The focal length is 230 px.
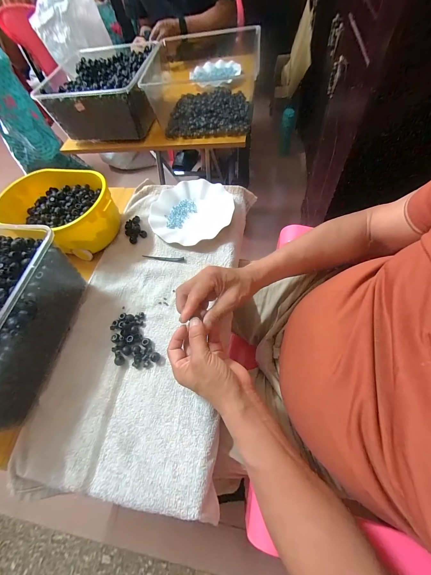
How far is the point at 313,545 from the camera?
221 millimetres

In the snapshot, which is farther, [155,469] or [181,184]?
[181,184]

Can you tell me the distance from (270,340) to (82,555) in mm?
844

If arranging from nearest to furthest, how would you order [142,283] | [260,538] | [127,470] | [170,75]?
[260,538] < [127,470] < [142,283] < [170,75]

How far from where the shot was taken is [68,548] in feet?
2.199

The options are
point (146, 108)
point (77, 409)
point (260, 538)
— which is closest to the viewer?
point (260, 538)

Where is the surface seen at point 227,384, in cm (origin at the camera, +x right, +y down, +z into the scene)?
(1.5, 11.7, 28.2)

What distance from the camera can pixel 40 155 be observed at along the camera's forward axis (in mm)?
1254

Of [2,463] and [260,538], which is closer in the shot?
[260,538]

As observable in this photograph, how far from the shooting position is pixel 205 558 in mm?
640

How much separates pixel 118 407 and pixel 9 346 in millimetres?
173

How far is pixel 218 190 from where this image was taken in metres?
0.529

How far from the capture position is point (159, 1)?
95.9 cm

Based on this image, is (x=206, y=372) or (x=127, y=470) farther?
(x=127, y=470)

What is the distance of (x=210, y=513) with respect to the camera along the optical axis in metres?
0.299

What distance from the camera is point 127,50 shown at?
72.0 centimetres

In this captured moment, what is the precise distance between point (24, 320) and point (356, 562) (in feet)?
1.544

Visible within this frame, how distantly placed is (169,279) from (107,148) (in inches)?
21.76

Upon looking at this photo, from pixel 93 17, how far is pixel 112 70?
516mm

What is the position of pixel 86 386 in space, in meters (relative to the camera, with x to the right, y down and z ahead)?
(-0.208, 0.159, 0.376)

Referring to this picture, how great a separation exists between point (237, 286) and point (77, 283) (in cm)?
30.4

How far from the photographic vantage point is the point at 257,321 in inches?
18.89

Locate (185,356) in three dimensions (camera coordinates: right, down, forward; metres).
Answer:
(-0.044, 0.100, 0.339)
